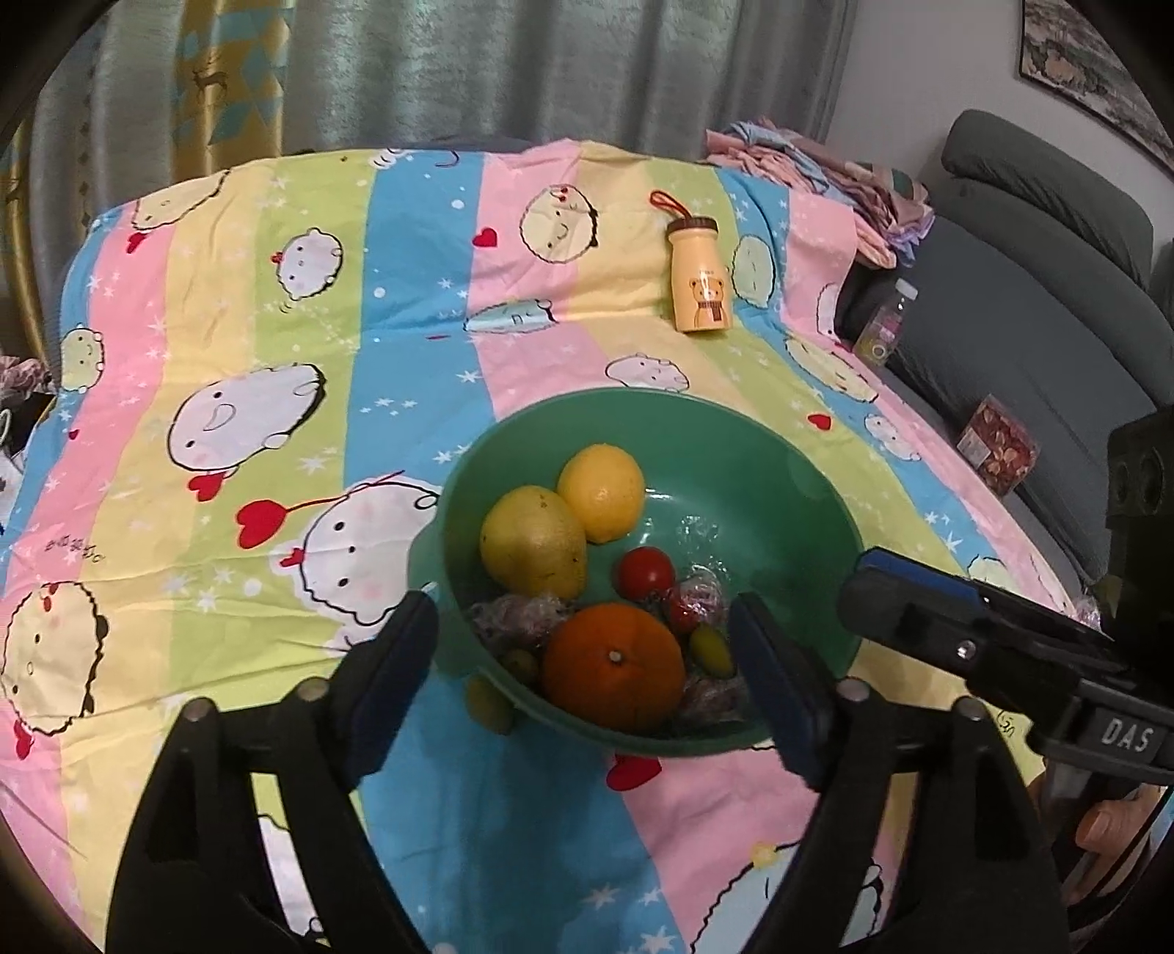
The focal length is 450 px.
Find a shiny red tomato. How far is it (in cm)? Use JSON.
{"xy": [646, 574], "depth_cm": 23.6}
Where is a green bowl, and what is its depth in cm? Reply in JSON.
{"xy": [735, 501], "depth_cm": 27.9}
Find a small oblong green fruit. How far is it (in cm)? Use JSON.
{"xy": [706, 643], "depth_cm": 20.2}
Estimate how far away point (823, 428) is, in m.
0.41
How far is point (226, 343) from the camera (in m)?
0.35
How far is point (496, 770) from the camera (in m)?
0.17
